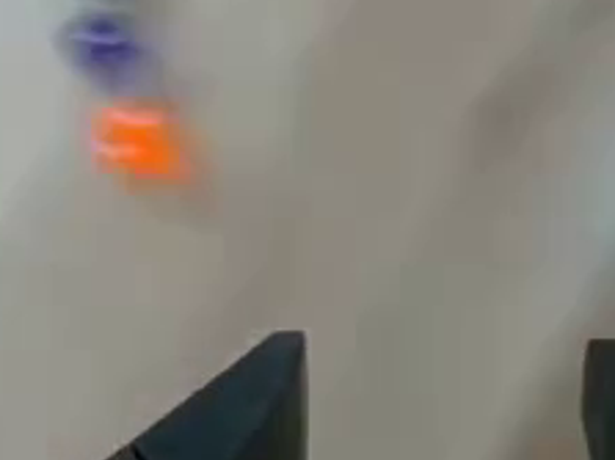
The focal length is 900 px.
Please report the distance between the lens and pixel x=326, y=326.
0.212 m.
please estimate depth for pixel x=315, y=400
I'd estimate 0.209 m.
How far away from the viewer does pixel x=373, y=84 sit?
Somewhere near 0.220 m.
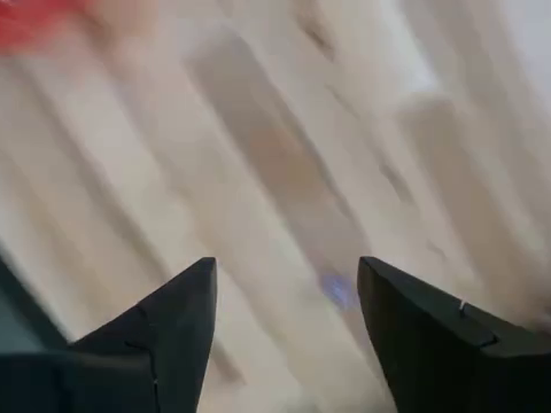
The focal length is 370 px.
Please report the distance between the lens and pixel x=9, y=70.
0.235 m.
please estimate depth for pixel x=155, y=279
I'd estimate 0.268 m.
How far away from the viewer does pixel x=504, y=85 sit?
Somewhere near 0.247 m.
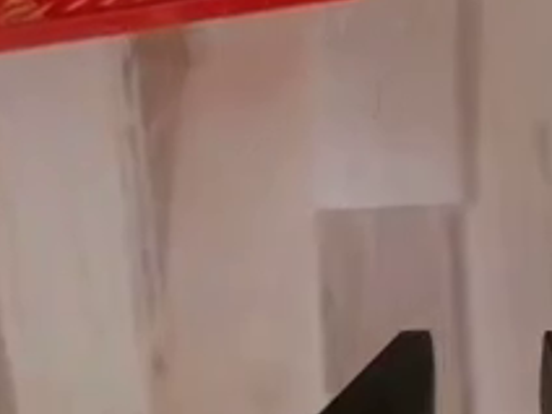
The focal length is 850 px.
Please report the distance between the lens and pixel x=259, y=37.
0.220 m.
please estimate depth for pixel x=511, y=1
I'd estimate 0.210 m.
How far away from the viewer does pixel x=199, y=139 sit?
Somewhere near 0.228 m.
